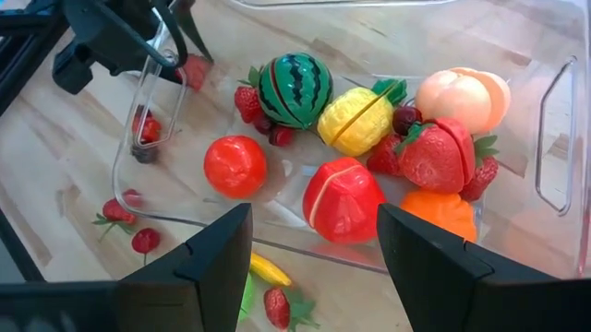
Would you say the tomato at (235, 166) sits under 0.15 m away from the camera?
No.
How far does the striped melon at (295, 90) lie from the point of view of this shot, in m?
0.24 m.
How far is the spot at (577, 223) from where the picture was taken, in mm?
204 mm.
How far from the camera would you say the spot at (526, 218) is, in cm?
21 cm.
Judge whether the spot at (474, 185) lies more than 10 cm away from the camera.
Yes.
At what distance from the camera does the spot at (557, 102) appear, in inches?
9 in.
